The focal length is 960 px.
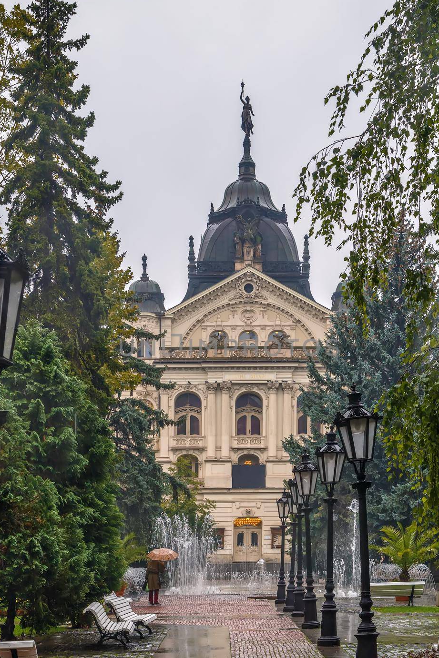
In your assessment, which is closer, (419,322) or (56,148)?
(56,148)

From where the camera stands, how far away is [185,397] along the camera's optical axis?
68.0m

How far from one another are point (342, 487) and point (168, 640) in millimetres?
26260

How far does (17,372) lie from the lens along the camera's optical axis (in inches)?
694

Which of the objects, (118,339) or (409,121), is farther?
(118,339)

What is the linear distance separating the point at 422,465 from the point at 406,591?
18.2 metres

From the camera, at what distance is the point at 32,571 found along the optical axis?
15.0 metres

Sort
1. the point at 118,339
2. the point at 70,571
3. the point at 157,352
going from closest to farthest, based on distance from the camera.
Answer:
1. the point at 70,571
2. the point at 118,339
3. the point at 157,352

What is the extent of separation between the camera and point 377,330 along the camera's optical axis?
133 feet

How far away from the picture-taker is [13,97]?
25.3m

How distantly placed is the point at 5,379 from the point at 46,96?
10.6 m

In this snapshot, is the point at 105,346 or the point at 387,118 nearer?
the point at 387,118

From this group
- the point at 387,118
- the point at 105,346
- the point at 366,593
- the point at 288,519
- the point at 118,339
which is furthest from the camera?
the point at 288,519

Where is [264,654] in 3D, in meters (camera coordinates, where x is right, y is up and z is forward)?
(0.70, -5.04, 14.82)

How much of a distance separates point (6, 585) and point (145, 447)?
957 inches

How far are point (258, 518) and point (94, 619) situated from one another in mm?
50012

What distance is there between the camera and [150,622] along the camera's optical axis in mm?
20520

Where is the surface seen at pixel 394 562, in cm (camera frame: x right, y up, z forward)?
(540, -719, 2945)

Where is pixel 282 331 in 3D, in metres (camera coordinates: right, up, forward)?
(4.44, -0.17, 67.29)

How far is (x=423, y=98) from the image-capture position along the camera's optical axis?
28.8 ft

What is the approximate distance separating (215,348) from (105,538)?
157 ft

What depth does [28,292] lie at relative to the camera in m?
24.9

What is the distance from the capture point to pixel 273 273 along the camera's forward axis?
7317 centimetres
